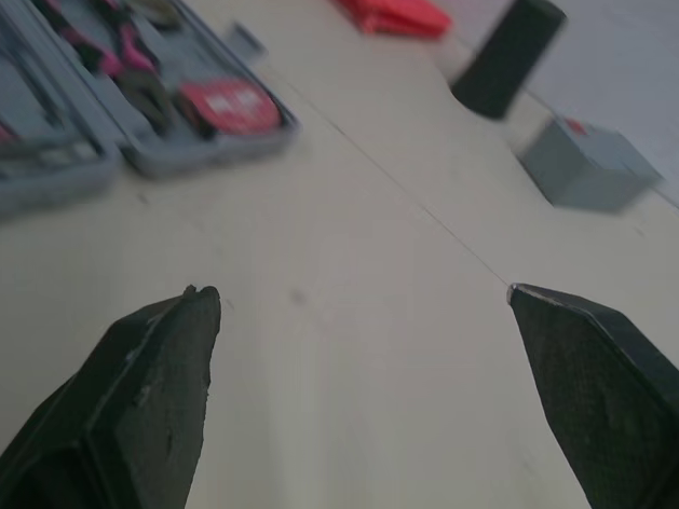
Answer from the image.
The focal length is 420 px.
Depth-wise, how much farther is point (141,73) than the case at (58,168)? Reply in plain English. Estimated 70 mm.
What's the camera-distance offset of point (16,170) beyond point (540,319)? Reply in plain English. Depth difference is 108 mm.
closer one? point (502,23) / point (154,321)
Reply in plain English. Point (154,321) is nearer.
What depth does the camera see point (330,414) at? Reply in plain English. The depth is 187 mm.
Estimate depth: point (532,196). Reply in plain English. About 406 mm.
